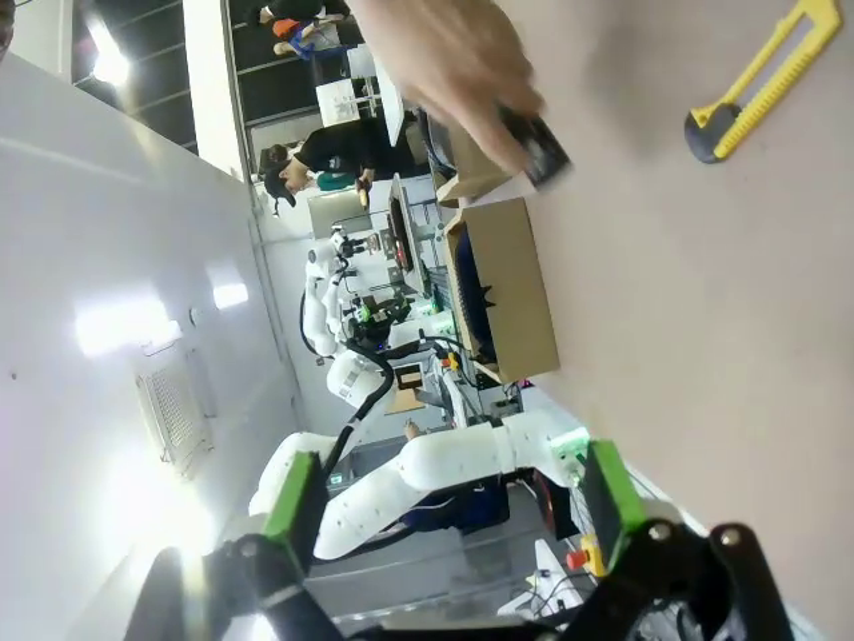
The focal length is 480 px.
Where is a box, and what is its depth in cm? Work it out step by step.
Pixel: (499, 226)
Edge pixels: (479, 207), (517, 379)
Span in pixels = √((517 - 479)² + (379 - 207)²) = 176 px
Real span ≈ 23.3 cm
Depth = focal length × real span / span in pixels = 480 × 23.3 / 176 = 63.5 cm
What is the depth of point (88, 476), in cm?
183.4
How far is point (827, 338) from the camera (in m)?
0.191
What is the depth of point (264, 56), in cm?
528.1
